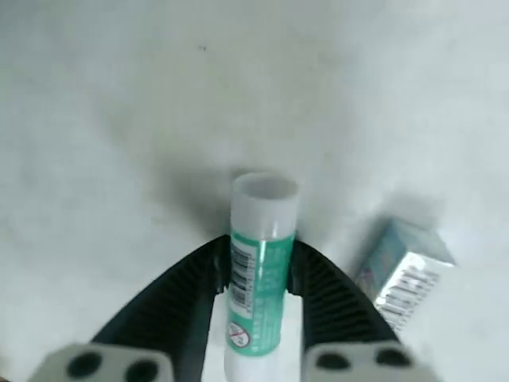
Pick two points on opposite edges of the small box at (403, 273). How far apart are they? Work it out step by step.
True span ~ 2.1 cm
Edges: (373, 248), (428, 293)
Span in pixels = sqrt((428 - 373)**2 + (293 - 248)**2) = 71 px
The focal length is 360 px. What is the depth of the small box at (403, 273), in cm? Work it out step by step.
Distance = focal length * true span / span in pixels = 360 * 2.1 / 71 = 10.6 cm
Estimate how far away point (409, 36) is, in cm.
8.9
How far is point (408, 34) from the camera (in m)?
0.089
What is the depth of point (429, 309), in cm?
12.9
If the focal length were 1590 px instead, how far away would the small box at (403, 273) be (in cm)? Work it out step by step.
Distance = focal length * true span / span in pixels = 1590 * 2.1 / 71 = 47.0 cm
